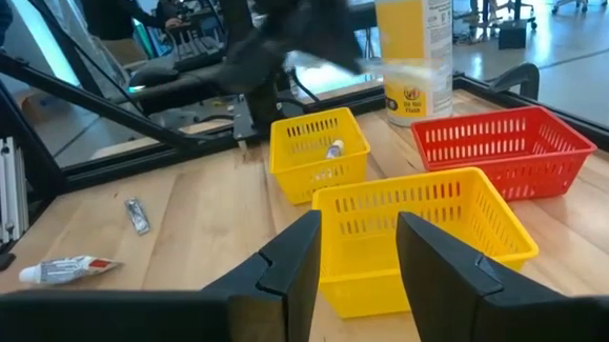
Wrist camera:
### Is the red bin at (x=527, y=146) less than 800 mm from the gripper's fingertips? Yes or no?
Yes

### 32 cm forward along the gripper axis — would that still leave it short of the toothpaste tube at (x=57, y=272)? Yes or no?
No

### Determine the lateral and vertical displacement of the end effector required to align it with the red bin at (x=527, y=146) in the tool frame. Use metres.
The gripper should go 0.221 m right and 0.067 m down.

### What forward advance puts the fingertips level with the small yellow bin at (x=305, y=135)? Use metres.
Close to 0.388 m.

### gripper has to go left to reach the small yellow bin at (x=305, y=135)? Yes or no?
Yes

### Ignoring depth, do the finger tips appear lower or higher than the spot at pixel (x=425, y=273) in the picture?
In the picture, the finger tips appear higher than the spot at pixel (x=425, y=273).

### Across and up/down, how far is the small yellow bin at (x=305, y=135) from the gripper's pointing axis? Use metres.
You'd move 0.052 m left and 0.079 m down.

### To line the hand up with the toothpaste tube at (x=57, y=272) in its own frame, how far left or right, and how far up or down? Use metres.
You'd move 0.291 m left and 0.167 m down.

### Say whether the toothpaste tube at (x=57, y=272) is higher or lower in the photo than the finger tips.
The toothpaste tube at (x=57, y=272) is lower in the photo.

